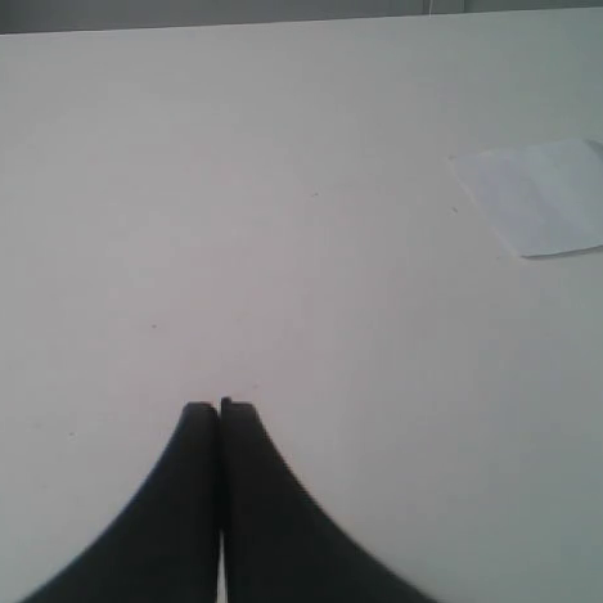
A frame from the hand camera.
Does the white paper at (549,198) lie left or right of the jaws? Answer: Right
In the direction the gripper is pointing, how far off is the white paper at (549,198)? Answer: Approximately 29.5cm
